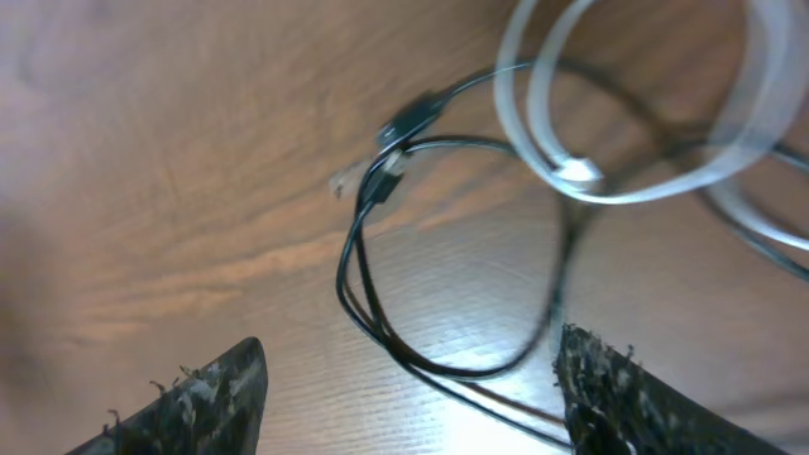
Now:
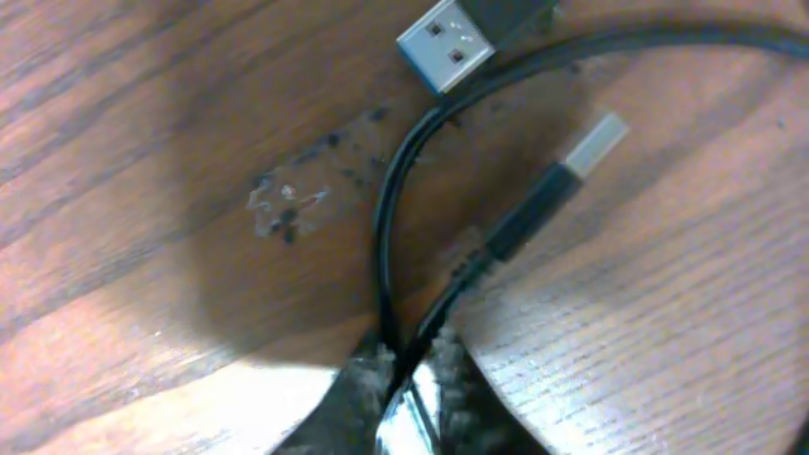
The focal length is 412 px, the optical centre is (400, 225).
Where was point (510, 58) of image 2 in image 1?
[417, 139]
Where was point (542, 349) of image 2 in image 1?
[424, 257]
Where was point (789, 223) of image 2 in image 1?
[532, 221]
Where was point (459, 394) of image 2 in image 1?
on the gripper
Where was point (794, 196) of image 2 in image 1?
[533, 209]
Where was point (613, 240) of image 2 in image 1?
[454, 214]
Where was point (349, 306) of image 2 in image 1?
[354, 222]
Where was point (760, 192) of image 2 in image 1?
[518, 204]
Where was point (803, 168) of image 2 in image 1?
[536, 197]
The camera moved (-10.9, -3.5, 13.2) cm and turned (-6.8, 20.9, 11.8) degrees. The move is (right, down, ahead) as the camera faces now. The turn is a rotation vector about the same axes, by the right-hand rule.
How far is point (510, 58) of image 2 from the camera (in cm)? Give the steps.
In image 1: (417, 139)
Lens distortion: small
Without the rotation = (417, 139) rotated by (6.8, -20.9, -11.8) degrees = (235, 94)
Parallax in x = 235 - 510 = -275 px
Pixels from centre = 235 - 400 = -165 px
Depth = (focal length × move right - pixels from centre × move ahead) / parallax = (412 × (-10.9) - (-165) × 13.2) / (-275) = (-4490.8 - (-2178)) / (-275) = -2312.8 / (-275) = 8.4 cm
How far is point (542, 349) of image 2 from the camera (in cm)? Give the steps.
In image 1: (424, 257)
Lens distortion: small
Without the rotation = (424, 257) rotated by (6.8, -20.9, -11.8) degrees = (272, 218)
Parallax in x = 272 - 542 = -270 px
Pixels from centre = 272 - 400 = -128 px
Depth = (focal length × move right - pixels from centre × move ahead) / parallax = (412 × (-10.9) - (-128) × 13.2) / (-270) = (-4490.8 - (-1689.6)) / (-270) = -2801.2 / (-270) = 10.4 cm
